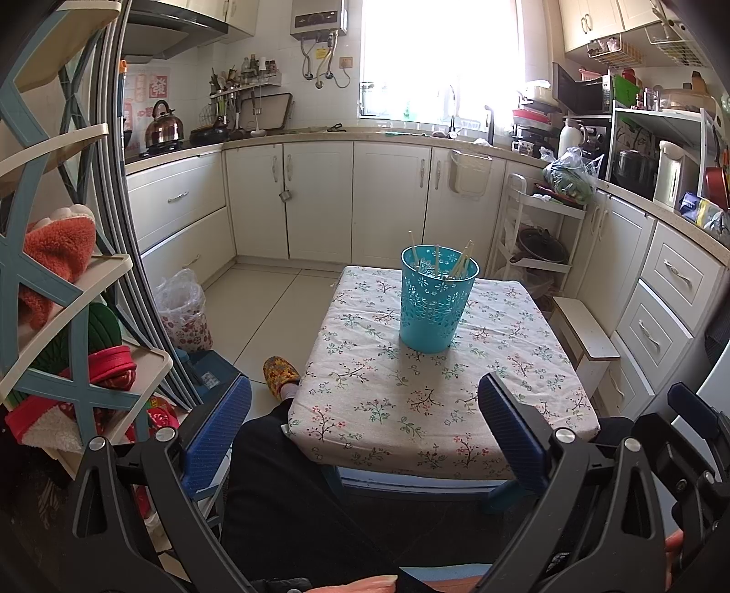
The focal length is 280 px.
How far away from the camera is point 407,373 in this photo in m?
0.444

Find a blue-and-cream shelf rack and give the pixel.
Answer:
[67, 288]

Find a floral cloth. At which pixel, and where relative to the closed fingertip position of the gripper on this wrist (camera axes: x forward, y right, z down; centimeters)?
(438, 388), offset (28.7, 12.0, 11.1)

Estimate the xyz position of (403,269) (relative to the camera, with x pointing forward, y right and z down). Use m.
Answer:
(0.443, 0.064, -0.043)

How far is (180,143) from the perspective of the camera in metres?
1.145

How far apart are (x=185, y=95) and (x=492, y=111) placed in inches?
80.72

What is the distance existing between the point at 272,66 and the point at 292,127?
50.6 cm

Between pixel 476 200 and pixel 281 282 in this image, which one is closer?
pixel 476 200

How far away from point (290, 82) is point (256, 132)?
48.8 cm

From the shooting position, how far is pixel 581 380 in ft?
2.488

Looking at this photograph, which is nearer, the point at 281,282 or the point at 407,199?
the point at 407,199

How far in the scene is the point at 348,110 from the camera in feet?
5.107

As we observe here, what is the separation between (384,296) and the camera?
24.98 inches

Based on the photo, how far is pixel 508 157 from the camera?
1093 mm

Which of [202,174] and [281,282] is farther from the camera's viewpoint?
[281,282]

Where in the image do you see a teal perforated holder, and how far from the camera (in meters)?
(436, 301), 0.419 meters

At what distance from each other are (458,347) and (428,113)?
1666mm

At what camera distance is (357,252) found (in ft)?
4.969

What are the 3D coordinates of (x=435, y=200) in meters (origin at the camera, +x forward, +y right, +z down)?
(1.280, 0.354, -0.470)

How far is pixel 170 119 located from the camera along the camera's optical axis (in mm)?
1017
